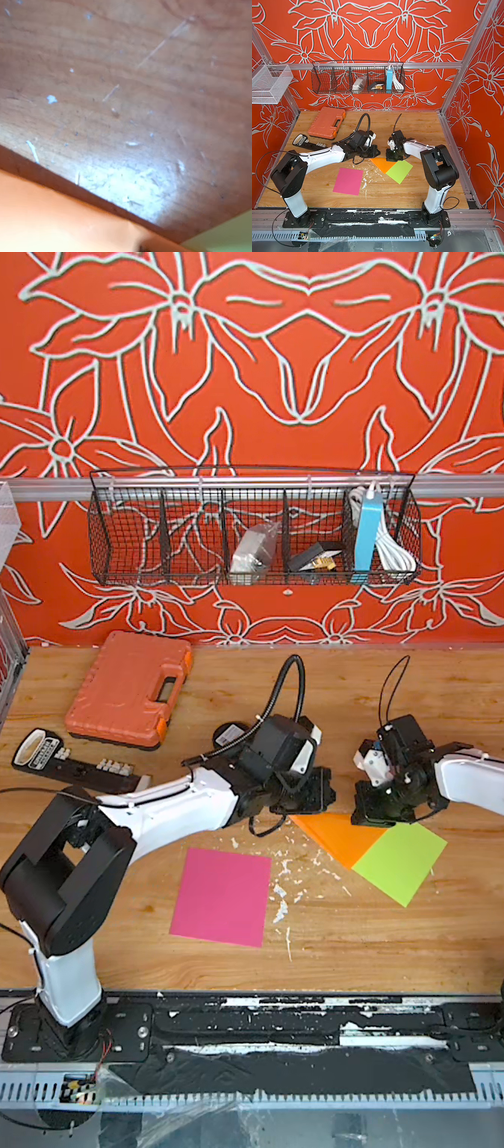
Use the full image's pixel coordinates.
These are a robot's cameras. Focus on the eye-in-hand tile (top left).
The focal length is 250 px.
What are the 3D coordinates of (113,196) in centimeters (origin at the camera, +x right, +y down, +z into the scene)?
(-0.5, 2.6, 10.0)

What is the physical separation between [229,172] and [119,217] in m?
0.047

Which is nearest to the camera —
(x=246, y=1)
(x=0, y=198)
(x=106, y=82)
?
(x=246, y=1)

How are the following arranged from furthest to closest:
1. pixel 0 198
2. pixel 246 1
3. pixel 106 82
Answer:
pixel 0 198, pixel 106 82, pixel 246 1

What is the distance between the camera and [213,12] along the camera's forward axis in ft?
0.227

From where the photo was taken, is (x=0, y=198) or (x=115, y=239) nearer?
(x=115, y=239)

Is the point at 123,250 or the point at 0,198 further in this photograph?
the point at 0,198

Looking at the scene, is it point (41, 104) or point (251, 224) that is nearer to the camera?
point (251, 224)

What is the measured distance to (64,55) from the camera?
3.78 inches

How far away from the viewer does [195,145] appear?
0.263 feet

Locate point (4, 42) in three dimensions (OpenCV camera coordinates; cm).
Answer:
(-5.1, -3.3, 10.9)

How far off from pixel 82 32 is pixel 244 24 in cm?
5.4

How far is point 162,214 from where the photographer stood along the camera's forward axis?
0.091m

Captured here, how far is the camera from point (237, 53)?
0.225 feet

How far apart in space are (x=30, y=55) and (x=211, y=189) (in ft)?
0.276

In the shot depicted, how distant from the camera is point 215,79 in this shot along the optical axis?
7.3cm

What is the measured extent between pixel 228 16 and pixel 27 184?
0.105m

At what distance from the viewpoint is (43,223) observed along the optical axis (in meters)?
0.119

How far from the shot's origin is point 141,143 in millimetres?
89

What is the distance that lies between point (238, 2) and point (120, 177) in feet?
0.218

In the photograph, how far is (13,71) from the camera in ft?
0.363

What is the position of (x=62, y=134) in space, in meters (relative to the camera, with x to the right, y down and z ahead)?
(-0.026, 0.003, 0.106)

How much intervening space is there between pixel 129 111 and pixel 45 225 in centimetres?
6.9
